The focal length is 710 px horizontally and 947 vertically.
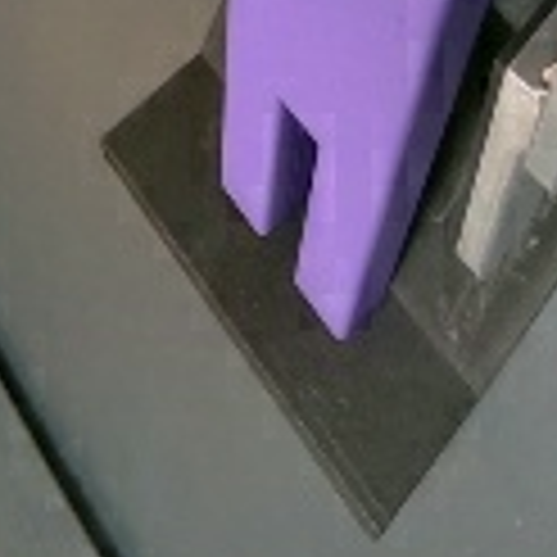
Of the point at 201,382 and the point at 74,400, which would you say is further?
the point at 74,400

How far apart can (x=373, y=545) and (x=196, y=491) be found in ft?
0.23

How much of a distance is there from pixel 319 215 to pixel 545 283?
0.06m

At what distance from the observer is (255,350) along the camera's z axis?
0.20 meters

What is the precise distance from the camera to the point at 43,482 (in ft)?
0.97

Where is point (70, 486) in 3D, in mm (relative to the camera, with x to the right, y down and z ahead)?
(-87, 65, 304)

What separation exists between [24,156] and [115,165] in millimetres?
96

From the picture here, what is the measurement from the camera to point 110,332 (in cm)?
28.0

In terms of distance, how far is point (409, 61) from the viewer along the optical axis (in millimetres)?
123

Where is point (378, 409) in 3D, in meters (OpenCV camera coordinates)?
(0.027, 0.026, 0.193)

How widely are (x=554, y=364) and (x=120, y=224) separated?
0.16m

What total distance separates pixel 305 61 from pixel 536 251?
75 millimetres

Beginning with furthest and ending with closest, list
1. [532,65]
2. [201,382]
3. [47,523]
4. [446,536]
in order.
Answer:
[47,523] → [201,382] → [446,536] → [532,65]

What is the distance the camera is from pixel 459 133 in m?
0.19

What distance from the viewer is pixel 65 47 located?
27.3cm

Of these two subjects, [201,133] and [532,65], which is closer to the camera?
[532,65]

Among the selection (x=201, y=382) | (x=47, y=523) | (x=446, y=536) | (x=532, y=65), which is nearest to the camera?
(x=532, y=65)

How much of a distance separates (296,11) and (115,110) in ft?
0.45

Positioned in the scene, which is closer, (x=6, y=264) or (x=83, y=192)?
(x=83, y=192)

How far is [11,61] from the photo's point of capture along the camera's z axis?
0.955ft

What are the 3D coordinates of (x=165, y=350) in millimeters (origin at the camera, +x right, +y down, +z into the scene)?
(-42, 20, 265)

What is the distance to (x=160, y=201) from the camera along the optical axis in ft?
0.69

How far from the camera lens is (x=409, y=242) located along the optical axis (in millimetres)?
199
